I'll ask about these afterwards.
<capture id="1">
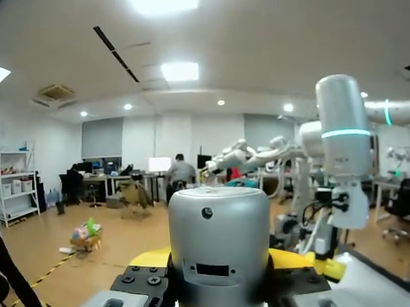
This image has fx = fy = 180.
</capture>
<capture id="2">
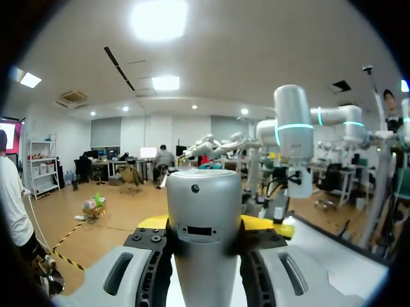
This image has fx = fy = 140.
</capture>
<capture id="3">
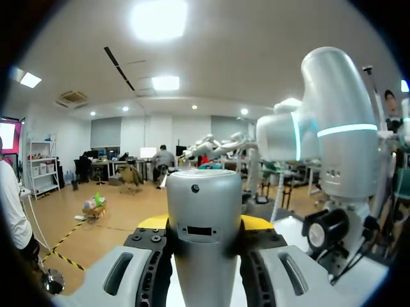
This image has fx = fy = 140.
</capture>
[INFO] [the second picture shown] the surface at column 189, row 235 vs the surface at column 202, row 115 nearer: the surface at column 189, row 235
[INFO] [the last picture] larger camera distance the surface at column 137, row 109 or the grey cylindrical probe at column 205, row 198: the surface at column 137, row 109
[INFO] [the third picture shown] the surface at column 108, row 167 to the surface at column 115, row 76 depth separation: 194.6 cm
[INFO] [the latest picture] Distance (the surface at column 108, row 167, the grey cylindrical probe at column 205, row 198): 517.0 cm
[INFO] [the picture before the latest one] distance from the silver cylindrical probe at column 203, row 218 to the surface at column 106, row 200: 330.8 cm
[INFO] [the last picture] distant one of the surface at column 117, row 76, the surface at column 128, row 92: the surface at column 128, row 92
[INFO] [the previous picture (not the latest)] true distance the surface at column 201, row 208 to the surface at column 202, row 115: 506.7 cm
